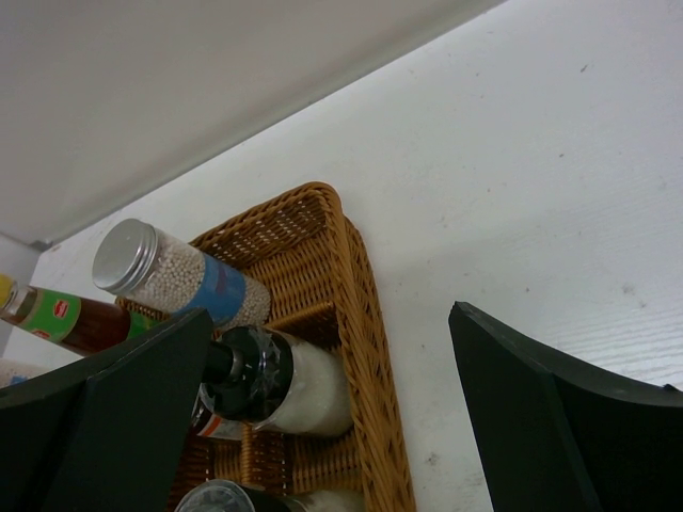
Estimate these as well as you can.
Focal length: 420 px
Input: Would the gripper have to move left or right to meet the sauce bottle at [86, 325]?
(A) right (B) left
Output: (B) left
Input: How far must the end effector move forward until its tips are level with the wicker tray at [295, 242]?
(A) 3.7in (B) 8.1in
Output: (B) 8.1in
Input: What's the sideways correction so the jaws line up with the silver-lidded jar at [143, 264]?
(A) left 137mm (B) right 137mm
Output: (A) left 137mm
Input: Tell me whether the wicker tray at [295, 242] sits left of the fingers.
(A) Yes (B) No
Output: (A) Yes
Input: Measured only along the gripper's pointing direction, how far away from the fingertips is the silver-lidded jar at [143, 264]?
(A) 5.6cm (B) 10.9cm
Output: (B) 10.9cm
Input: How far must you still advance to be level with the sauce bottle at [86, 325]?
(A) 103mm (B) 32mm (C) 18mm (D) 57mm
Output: (A) 103mm
